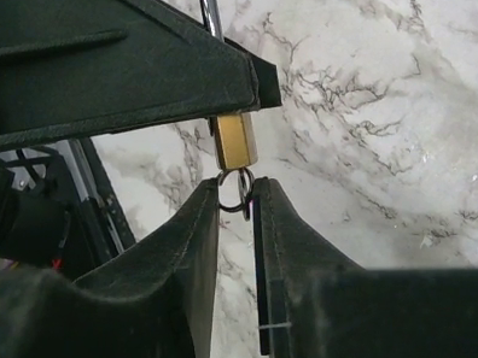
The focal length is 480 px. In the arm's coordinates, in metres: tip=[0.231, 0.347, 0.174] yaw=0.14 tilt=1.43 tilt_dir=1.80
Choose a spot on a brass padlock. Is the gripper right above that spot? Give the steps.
Brass padlock: at (231, 129)
Where the gripper would land: (242, 189)
Offset right in the picture ~ 0.015 m (measured parallel to the ground, though from here the point appears left of the landing spot)
Offset up in the picture ~ 0.004 m
Picture right, in the arm's axes = (cos(yaw), sin(yaw)) = (cos(0.14), sin(0.14)) = (0.990, 0.140)
Picture up, in the arm's axes = (-sin(yaw), cos(yaw)) = (-0.140, 0.990)
Move = offset right * picture right + offset up * picture up = 0.015 * (0.990, 0.140) + 0.004 * (-0.140, 0.990) = (0.014, 0.006) m
New position = tip + move = (0.231, 0.347) + (0.014, 0.006) = (0.245, 0.353) m
Length of the move = sqrt(0.014**2 + 0.006**2) = 0.015 m
Lined up (within 0.02 m)? 0.015 < 0.02, so yes
